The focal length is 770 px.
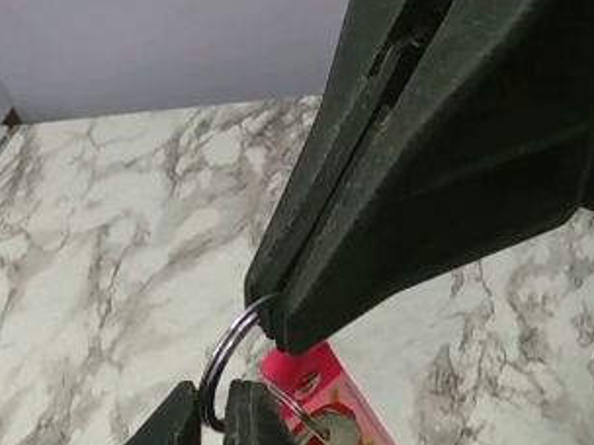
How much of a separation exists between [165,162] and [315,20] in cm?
19.4

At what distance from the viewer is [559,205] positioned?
0.585 ft

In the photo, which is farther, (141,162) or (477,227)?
(141,162)

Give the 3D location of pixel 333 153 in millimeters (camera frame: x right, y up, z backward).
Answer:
(7, 13, -147)

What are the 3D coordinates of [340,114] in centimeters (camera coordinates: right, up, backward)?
(0.8, 2.0, -14.8)

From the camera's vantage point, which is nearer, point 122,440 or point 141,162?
point 122,440

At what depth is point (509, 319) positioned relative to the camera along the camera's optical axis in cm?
49.1

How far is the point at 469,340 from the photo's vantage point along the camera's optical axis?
0.487m

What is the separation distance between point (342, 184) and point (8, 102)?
84.5 cm

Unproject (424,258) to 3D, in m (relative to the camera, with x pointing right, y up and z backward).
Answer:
(0.027, -0.008, -0.165)

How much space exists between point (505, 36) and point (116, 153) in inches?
26.08

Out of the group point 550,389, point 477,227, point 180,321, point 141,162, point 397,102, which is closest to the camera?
point 397,102

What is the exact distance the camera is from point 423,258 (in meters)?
0.165

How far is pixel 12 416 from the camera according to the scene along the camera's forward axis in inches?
20.94

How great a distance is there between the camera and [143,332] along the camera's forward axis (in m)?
0.564

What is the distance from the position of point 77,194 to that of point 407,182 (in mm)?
623

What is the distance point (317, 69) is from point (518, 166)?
2.025 feet

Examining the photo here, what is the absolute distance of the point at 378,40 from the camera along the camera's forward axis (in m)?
0.148

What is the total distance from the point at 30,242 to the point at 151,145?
0.499 ft

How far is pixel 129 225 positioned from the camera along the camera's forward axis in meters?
0.667

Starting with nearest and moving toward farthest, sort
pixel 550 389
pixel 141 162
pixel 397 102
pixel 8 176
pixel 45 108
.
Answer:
pixel 397 102, pixel 550 389, pixel 141 162, pixel 8 176, pixel 45 108

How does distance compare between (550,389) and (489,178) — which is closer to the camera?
(489,178)

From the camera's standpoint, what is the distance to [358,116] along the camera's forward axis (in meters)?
0.147
